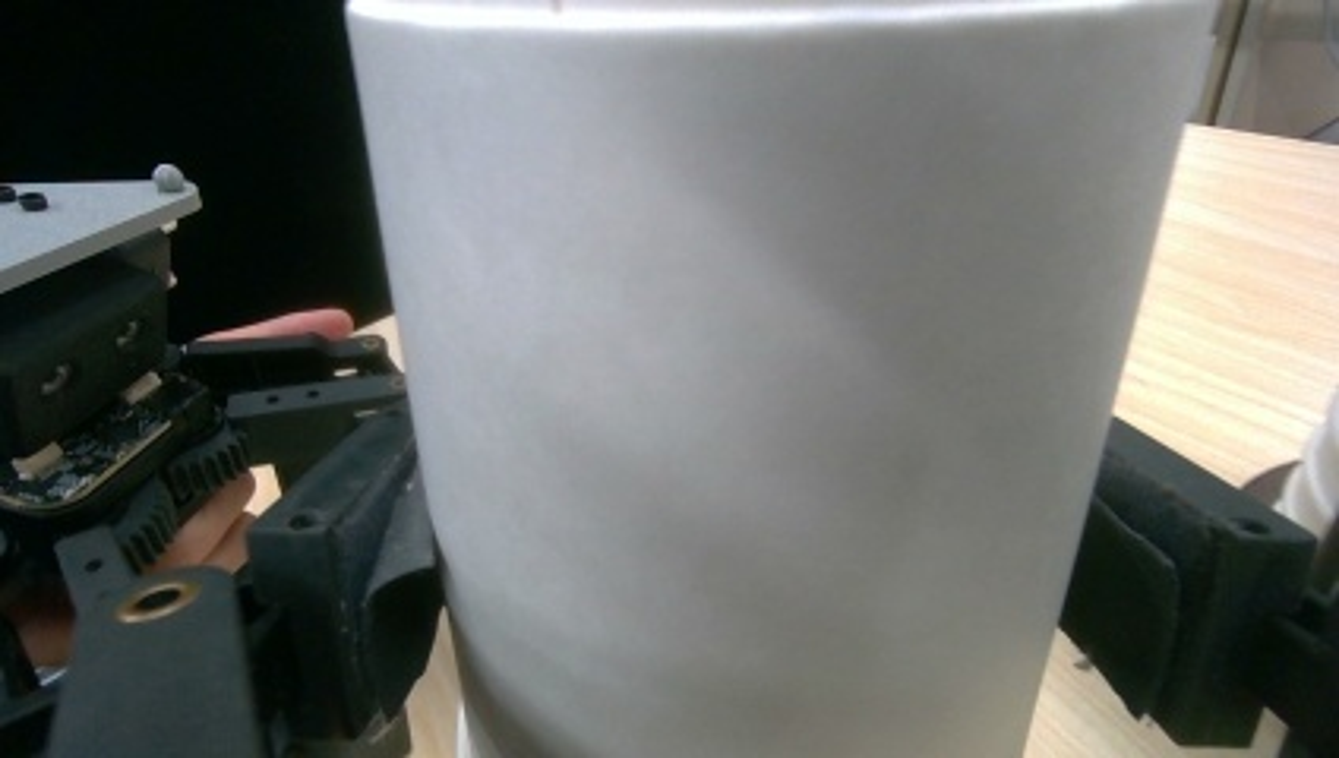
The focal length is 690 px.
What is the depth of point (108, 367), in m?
0.162
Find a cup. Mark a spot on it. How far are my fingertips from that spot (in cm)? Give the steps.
Where the fingertips would meet: at (722, 419), depth ≈ 11.2 cm
Cup: at (759, 345), depth ≈ 4.5 cm
Forward = object depth - fingertip depth = 4.5 - 11.2 = -6.7 cm
Right of the fingertips ≈ -0.3 cm
Down from the fingertips ≈ -0.9 cm
Total distance = √(forward² + right² + down²) = √((-6.7)² + (-0.3)² + (-0.9)²) = 6.8 cm
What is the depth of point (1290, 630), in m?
0.063
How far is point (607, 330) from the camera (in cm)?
4.7
